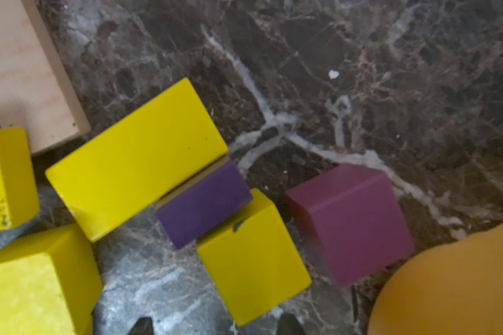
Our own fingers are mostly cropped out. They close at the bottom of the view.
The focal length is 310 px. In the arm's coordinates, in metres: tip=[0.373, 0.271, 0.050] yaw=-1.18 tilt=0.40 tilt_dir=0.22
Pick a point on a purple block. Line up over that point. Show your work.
Purple block: pixel (203, 203)
Where the gripper would land: (210, 276)
Error right in the picture ≈ -0.004 m
Error up in the picture ≈ 0.036 m
Picture right, in the arm's axes = (cos(yaw), sin(yaw)) = (cos(-1.18), sin(-1.18)) = (0.381, -0.925)
Picture up, in the arm's axes = (-sin(yaw), cos(yaw)) = (0.925, 0.381)
Move = error right · picture right + error up · picture up = -0.004 · (0.381, -0.925) + 0.036 · (0.925, 0.381) = (0.032, 0.017) m
Target = tip + move = (0.373, 0.271) + (0.032, 0.017) = (0.405, 0.288) m
Distance to move = √(0.032² + 0.017²) = 0.036 m
Lined up already (within 0.02 m)? 0.036 ≥ 0.02, so no
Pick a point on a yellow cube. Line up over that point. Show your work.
Yellow cube: pixel (252, 260)
Where the gripper would land: (210, 276)
Error right in the picture ≈ 0.012 m
Error up in the picture ≈ 0.018 m
Picture right, in the arm's axes = (cos(yaw), sin(yaw)) = (cos(-1.18), sin(-1.18)) = (0.381, -0.925)
Picture up, in the arm's axes = (-sin(yaw), cos(yaw)) = (0.925, 0.381)
Move = error right · picture right + error up · picture up = 0.012 · (0.381, -0.925) + 0.018 · (0.925, 0.381) = (0.021, -0.004) m
Target = tip + move = (0.373, 0.271) + (0.021, -0.004) = (0.394, 0.267) m
Distance to move = √(0.021² + (-0.004)²) = 0.021 m
Lined up already (within 0.02 m)? 0.021 ≥ 0.02, so no
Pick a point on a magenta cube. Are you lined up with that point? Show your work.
Magenta cube: pixel (350, 222)
Where the gripper would land: (210, 276)
Error right in the picture ≈ 0.046 m
Error up in the picture ≈ 0.030 m
Picture right, in the arm's axes = (cos(yaw), sin(yaw)) = (cos(-1.18), sin(-1.18)) = (0.381, -0.925)
Picture up, in the arm's axes = (-sin(yaw), cos(yaw)) = (0.925, 0.381)
Move = error right · picture right + error up · picture up = 0.046 · (0.381, -0.925) + 0.030 · (0.925, 0.381) = (0.045, -0.031) m
Target = tip + move = (0.373, 0.271) + (0.045, -0.031) = (0.418, 0.240) m
Distance to move = √(0.045² + (-0.031)²) = 0.055 m
Lined up (within 0.02 m)? 0.055 ≥ 0.02, so no
